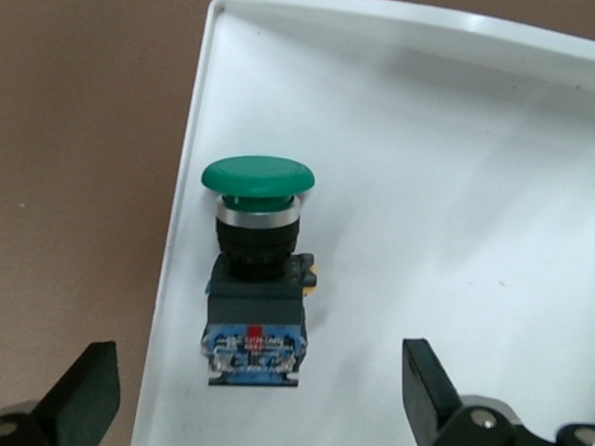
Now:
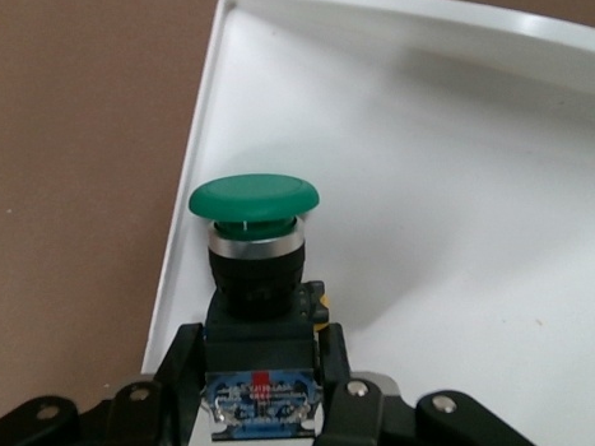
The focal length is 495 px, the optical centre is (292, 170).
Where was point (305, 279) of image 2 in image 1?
[297, 250]
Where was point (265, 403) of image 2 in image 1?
[257, 353]
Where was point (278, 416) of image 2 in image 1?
[268, 365]
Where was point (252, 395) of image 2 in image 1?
[247, 346]
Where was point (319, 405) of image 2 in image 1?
[304, 360]
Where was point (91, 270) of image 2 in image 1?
[99, 257]
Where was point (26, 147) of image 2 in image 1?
[36, 145]
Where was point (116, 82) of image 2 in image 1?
[118, 82]
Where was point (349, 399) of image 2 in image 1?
on the gripper
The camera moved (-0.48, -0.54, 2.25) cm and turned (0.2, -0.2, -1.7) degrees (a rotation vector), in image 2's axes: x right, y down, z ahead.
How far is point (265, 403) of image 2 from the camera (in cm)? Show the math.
In image 1: (257, 353)
Lens distortion: small
With the camera's turn undone = (257, 353) rotated by (-0.2, 0.2, 1.7) degrees = (253, 354)
Disparity in y = 354 − 403 = -49 px
Pixels from centre = 354 − 170 = 184 px
Depth = (focal length × move down − pixels from centre × move ahead) ÷ disparity = (495 × (-0.54) − 184 × 2.25) ÷ (-49) = (-267.3 − 414) ÷ (-49) = -681.3 ÷ (-49) = 13.9 cm
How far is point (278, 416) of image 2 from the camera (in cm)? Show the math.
In image 1: (268, 365)
Lens distortion: small
With the camera's turn undone = (268, 365) rotated by (-0.2, 0.2, 1.7) degrees = (264, 366)
Disparity in y = 366 − 416 = -50 px
Pixels from centre = 366 − 170 = 196 px
Depth = (focal length × move down − pixels from centre × move ahead) ÷ disparity = (495 × (-0.54) − 196 × 2.25) ÷ (-50) = (-267.3 − 441) ÷ (-50) = -708.3 ÷ (-50) = 14.2 cm
